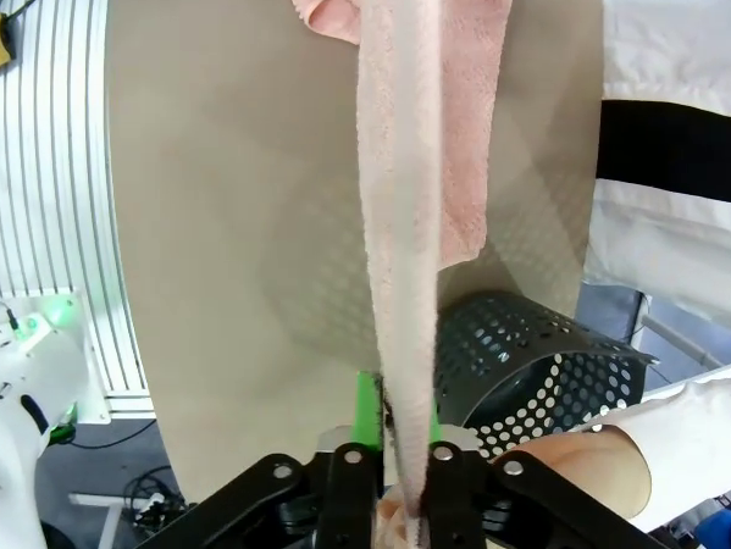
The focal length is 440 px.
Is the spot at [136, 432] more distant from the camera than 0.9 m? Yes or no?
yes
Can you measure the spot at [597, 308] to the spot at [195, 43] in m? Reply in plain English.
Measured point to point, the spot at [597, 308] and the spot at [195, 43] are 1.802 m apart.
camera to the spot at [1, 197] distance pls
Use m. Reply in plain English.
From the viewpoint of this photo, the spot at [1, 197] is 0.503 m away.
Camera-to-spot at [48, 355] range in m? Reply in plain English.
In this image, the depth of the spot at [48, 355] is roughly 0.526 m.
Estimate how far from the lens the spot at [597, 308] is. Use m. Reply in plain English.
The distance from the camera to the spot at [597, 308] is 1.708 m.
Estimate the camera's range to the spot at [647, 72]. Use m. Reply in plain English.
The camera's distance to the spot at [647, 72] comes out to 0.410 m.
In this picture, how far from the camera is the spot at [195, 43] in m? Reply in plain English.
From the viewpoint of this photo, the spot at [195, 43] is 0.392 m away.
